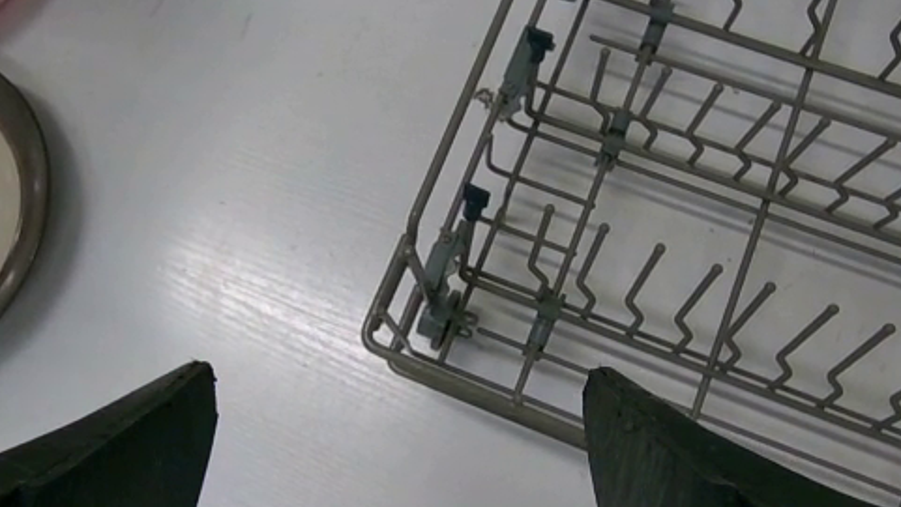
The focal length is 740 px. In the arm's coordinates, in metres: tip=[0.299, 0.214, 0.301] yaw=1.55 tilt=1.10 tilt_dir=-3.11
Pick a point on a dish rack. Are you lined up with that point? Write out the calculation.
Dish rack: at (727, 191)
Spot straight below the gripper: (470, 431)
Gap right in the image ≈ 0.153 m
Gap up in the image ≈ 0.138 m
Image right, in the arm's axes = (cos(yaw), sin(yaw)) = (cos(1.55), sin(1.55)) = (0.021, 1.000)
Image up, in the arm's axes = (-sin(yaw), cos(yaw)) = (-1.000, 0.021)
Move = gap right × image right + gap up × image up = 0.153 × (0.021, 1.000) + 0.138 × (-1.000, 0.021) = (-0.135, 0.156) m
New position = tip + move = (0.299, 0.214) + (-0.135, 0.156) = (0.164, 0.370) m
Distance to move = √((-0.135)² + 0.156²) = 0.206 m
Lined up (within 0.02 m)? 0.206 ≥ 0.02, so no
